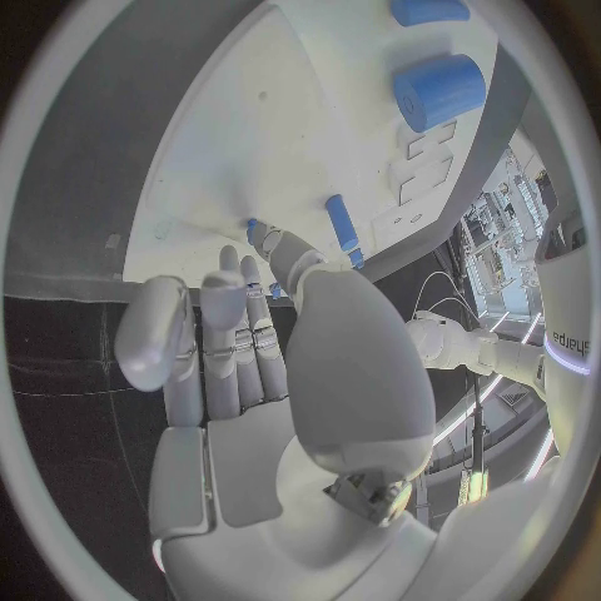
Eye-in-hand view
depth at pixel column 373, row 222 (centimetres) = 21.7
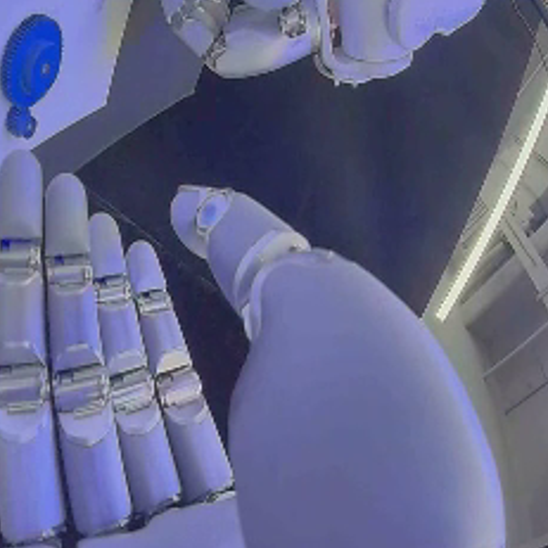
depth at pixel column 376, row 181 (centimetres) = 97.1
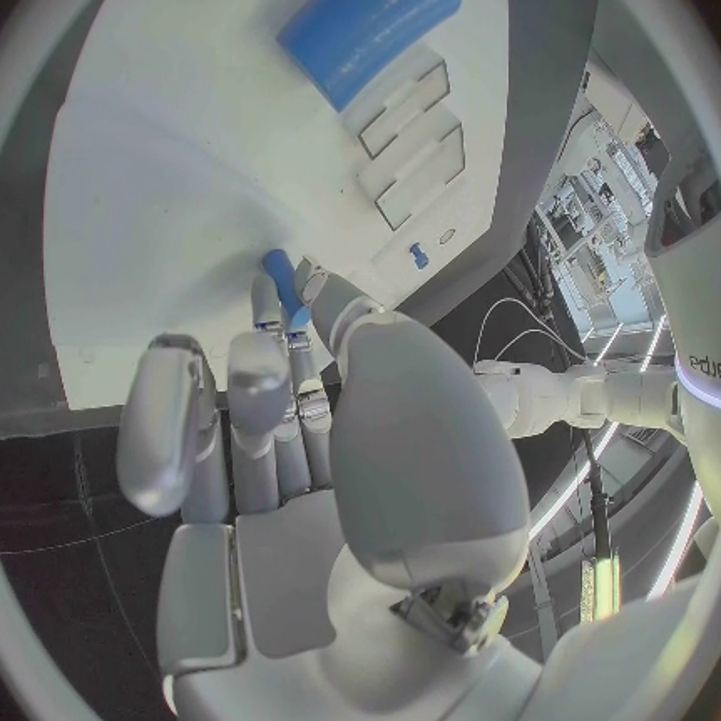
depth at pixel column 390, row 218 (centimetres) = 14.1
